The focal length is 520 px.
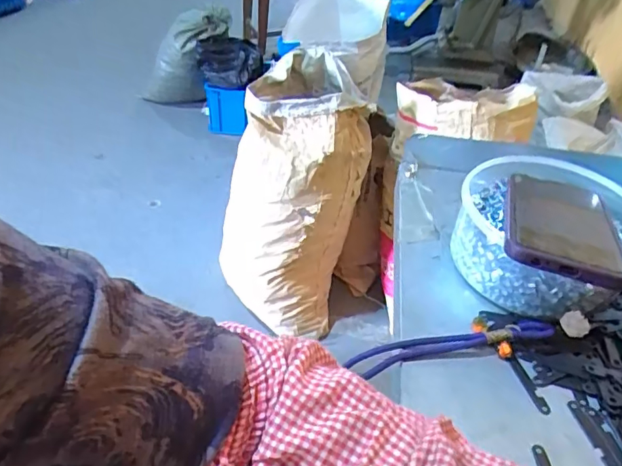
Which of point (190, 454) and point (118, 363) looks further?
point (190, 454)

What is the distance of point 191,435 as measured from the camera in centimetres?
24.1

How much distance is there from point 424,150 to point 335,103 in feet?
2.033

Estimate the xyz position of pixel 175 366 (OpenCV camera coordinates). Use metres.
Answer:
(-0.064, 0.062, 0.239)

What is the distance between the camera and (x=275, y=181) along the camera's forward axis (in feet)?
4.041

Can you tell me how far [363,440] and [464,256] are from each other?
23.7 centimetres

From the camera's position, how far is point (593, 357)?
393mm

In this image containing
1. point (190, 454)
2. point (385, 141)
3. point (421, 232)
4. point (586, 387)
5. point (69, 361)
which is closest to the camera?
point (69, 361)

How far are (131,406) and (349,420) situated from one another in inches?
4.24

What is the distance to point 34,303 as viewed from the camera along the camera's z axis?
201mm

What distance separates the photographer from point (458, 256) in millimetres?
461

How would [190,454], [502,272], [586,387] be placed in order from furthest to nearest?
[502,272]
[586,387]
[190,454]

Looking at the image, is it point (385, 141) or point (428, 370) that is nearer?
point (428, 370)

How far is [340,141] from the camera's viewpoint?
1.211 meters

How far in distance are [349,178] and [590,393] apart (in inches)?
36.38

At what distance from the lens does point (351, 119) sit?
4.163ft

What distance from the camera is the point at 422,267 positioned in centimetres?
47.8

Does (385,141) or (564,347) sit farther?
(385,141)

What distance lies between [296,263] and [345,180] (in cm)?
24.4

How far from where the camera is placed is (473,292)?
449mm

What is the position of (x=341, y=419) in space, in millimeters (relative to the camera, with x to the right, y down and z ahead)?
(15, 94, 262)

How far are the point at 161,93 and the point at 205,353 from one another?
233.6 cm

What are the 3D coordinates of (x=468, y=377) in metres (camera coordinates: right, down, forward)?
(0.114, 0.105, 0.382)
